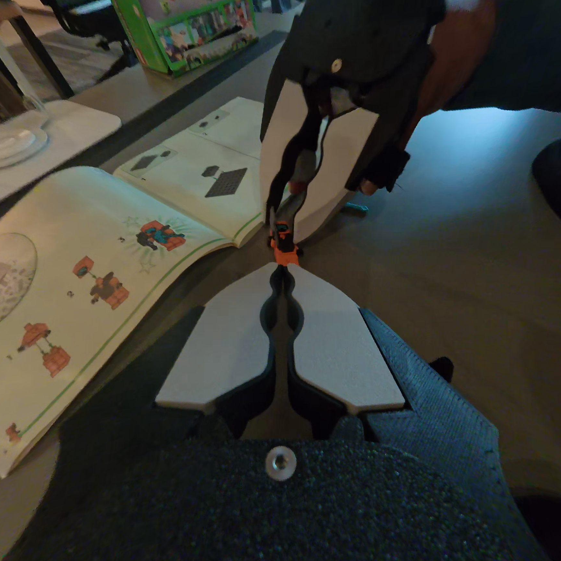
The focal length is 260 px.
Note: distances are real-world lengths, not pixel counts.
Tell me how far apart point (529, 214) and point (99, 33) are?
2681 mm

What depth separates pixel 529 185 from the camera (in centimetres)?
22.4

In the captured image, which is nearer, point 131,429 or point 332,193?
point 131,429

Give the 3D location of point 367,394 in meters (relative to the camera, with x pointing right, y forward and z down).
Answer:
(0.022, 0.065, 0.029)

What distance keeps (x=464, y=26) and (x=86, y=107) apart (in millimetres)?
447

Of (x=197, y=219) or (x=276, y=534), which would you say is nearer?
(x=276, y=534)

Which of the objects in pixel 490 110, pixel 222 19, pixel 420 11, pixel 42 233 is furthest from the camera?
pixel 222 19

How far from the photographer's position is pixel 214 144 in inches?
11.64

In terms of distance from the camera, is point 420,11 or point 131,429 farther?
point 420,11

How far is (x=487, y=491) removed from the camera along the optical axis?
1.88 inches

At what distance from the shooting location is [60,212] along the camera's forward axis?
213 millimetres

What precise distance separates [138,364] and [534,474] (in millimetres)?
182

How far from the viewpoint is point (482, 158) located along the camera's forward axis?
0.249 m

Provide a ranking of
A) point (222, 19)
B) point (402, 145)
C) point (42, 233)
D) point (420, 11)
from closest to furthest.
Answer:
point (420, 11)
point (402, 145)
point (42, 233)
point (222, 19)

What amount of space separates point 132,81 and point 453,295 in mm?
536

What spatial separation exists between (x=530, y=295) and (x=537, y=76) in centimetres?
14.7

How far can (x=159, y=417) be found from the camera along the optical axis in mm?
60

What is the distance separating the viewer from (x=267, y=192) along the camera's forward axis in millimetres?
191

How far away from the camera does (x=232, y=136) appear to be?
11.93 inches

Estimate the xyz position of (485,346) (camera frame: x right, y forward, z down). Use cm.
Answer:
(12.5, 15.4, 4.0)

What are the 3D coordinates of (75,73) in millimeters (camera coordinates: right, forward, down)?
(-1840, 2408, -1859)

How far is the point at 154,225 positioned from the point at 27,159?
0.246m

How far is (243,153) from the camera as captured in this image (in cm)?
28.1
